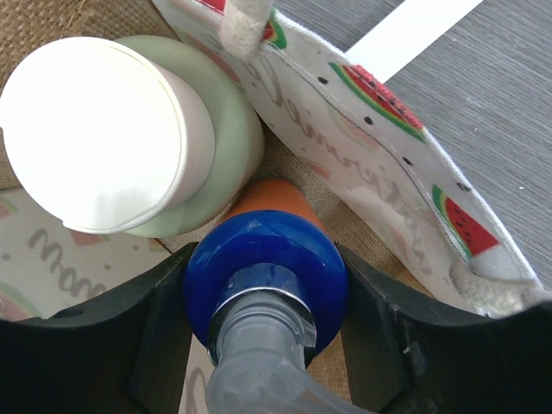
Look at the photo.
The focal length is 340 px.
Operator: Estimate the distance from the camera to the spot at pixel <283, 171>.
1) 23.4 centimetres
2) 87.7 centimetres
3) 45.3 centimetres
Robot: 1
Operator: Range to the spot at pixel <500, 282>?
1) 43.3 centimetres
2) 10.0 centimetres
3) 20.8 centimetres
Robot: 2
Operator: depth from camera for the spot at pixel <112, 247>
1) 20.9 centimetres
2) 14.2 centimetres
Robot: 1
Operator: Quick one: depth of the spot at pixel <411, 306>?
1) 12.2 centimetres
2) 7.7 centimetres
3) 4.8 centimetres
4) 19.3 centimetres
Robot: 2
Operator: For this image, determine the depth of the spot at pixel <39, 18>.
1) 18.2 centimetres
2) 69.5 centimetres
3) 35.6 centimetres
4) 9.3 centimetres
Robot: 4
